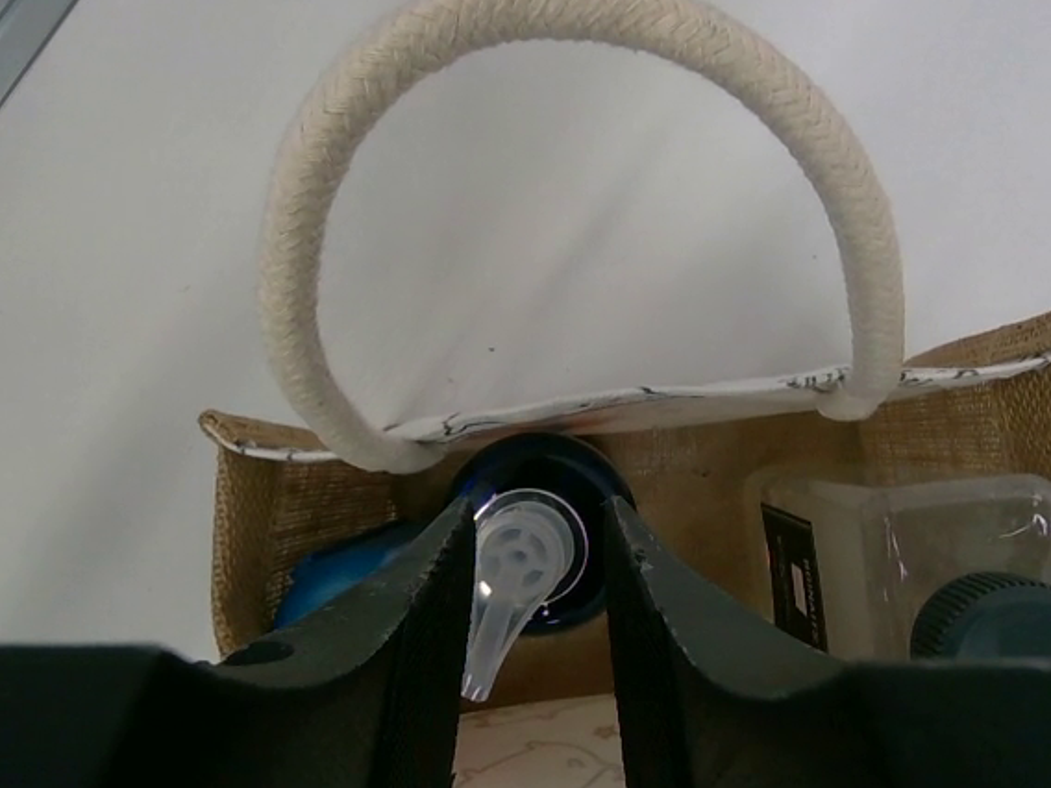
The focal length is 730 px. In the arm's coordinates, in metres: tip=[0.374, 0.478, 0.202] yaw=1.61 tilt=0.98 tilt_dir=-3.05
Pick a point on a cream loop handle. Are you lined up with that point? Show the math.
Cream loop handle: pixel (507, 6)
Going straight down, the gripper lands at: (537, 507)
Offset right in the picture ≈ 0.001 m
Offset up in the picture ≈ 0.068 m
Picture right, in the arm's axes = (cos(yaw), sin(yaw)) = (cos(1.61), sin(1.61)) = (-0.039, 0.999)
Picture up, in the arm's axes = (-sin(yaw), cos(yaw)) = (-0.999, -0.039)
Move = offset right · picture right + offset up · picture up = 0.001 · (-0.039, 0.999) + 0.068 · (-0.999, -0.039) = (-0.068, -0.002) m
Target = tip + move = (0.374, 0.478) + (-0.068, -0.002) = (0.306, 0.476) m
Length of the move = √((-0.068)² + (-0.002)²) = 0.068 m
Lined up (within 0.02 m)? 0.068 ≥ 0.02, so no
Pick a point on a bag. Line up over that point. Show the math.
Bag: pixel (981, 404)
Going straight down, the gripper lands at: (537, 507)
Offset right in the picture ≈ 0.117 m
Offset up in the picture ≈ 0.027 m
Picture right, in the arm's axes = (cos(yaw), sin(yaw)) = (cos(1.61), sin(1.61)) = (-0.039, 0.999)
Picture up, in the arm's axes = (-sin(yaw), cos(yaw)) = (-0.999, -0.039)
Move = offset right · picture right + offset up · picture up = 0.117 · (-0.039, 0.999) + 0.027 · (-0.999, -0.039) = (-0.032, 0.116) m
Target = tip + move = (0.374, 0.478) + (-0.032, 0.116) = (0.342, 0.594) m
Length of the move = √((-0.032)² + 0.116²) = 0.120 m
Lined up before moving (within 0.02 m)? 0.120 ≥ 0.02, so no
